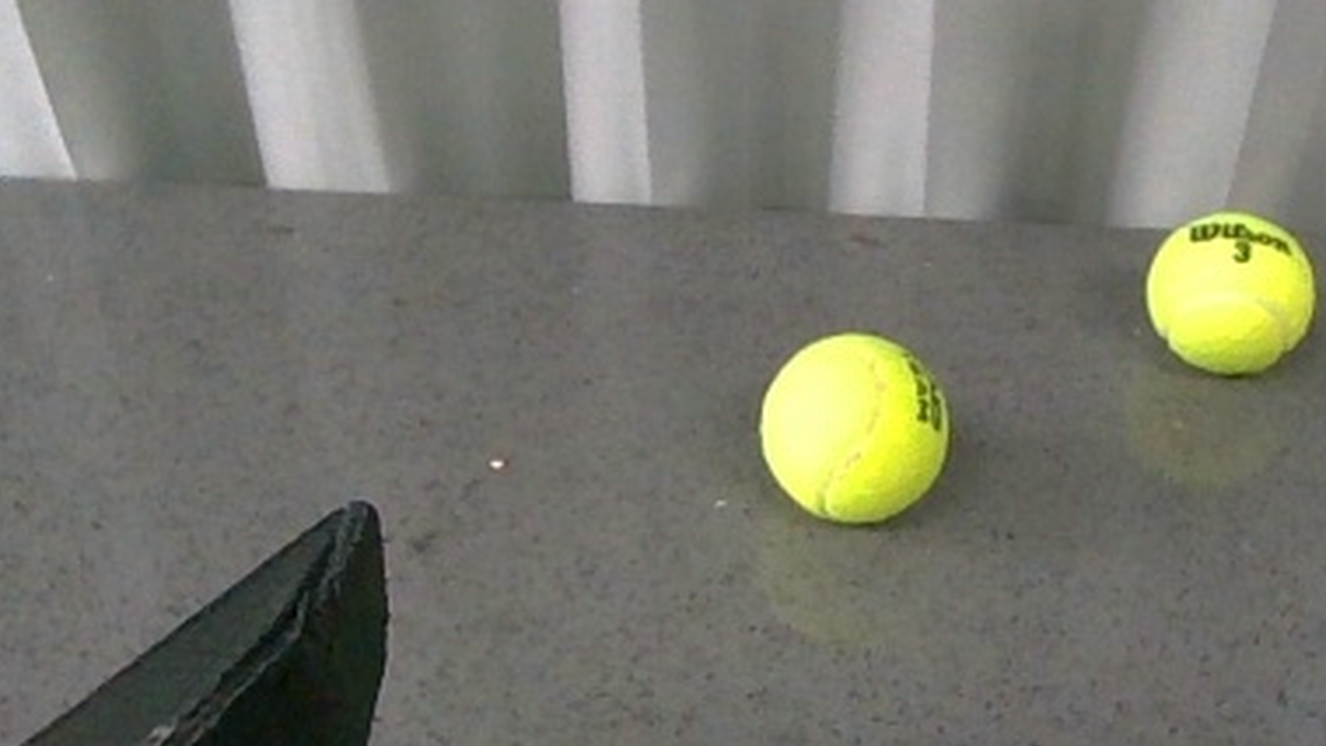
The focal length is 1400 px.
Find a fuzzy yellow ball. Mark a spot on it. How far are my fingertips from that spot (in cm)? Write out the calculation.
Where the fingertips would meet: pixel (940, 567), depth ≈ 10.2 cm
Fuzzy yellow ball: pixel (855, 425), depth ≈ 47.2 cm
Ahead = object depth − fingertip depth = 47.2 − 10.2 = 37.0 cm
Right of the fingertips ≈ 0.4 cm
Down from the fingertips ≈ 3.0 cm
Distance = √(ahead² + right² + down²) = √(37.0² + 0.4² + 3.0²) = 37.1 cm
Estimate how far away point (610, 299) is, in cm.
62.8
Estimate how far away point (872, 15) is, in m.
0.655
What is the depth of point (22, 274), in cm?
61.6
